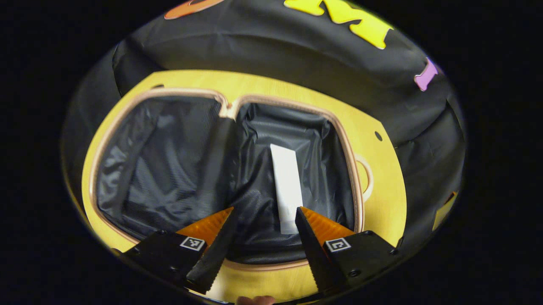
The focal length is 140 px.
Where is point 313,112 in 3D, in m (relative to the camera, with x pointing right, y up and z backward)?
(0.089, 0.099, -0.259)

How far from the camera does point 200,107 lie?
198mm

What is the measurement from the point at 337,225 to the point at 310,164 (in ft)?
0.577

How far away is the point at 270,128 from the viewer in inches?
10.59

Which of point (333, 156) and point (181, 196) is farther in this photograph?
point (333, 156)

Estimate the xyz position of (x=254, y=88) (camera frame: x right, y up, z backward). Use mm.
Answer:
(-47, 211, -340)

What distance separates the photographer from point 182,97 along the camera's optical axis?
190 millimetres

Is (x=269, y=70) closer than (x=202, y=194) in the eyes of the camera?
No

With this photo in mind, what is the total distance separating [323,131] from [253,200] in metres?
0.219

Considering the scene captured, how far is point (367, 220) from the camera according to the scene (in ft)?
0.785

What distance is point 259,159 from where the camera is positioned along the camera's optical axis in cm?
22.7

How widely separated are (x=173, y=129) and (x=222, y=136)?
91 mm

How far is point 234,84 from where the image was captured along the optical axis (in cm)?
32.7

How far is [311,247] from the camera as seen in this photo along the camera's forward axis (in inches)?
2.93

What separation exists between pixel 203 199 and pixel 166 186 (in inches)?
2.53

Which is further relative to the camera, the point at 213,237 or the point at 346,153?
the point at 346,153

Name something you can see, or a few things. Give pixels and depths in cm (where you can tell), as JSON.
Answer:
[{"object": "white tube", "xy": [286, 188], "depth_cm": 20.6}, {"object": "open suitcase", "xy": [360, 169]}]

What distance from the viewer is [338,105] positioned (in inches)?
16.86
